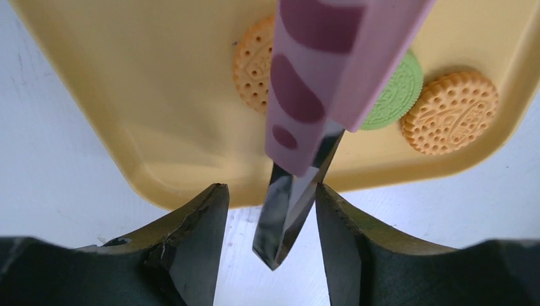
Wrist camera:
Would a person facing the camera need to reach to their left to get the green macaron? Yes
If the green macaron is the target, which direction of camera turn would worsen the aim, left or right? Left
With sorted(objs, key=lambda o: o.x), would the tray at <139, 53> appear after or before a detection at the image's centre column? Before
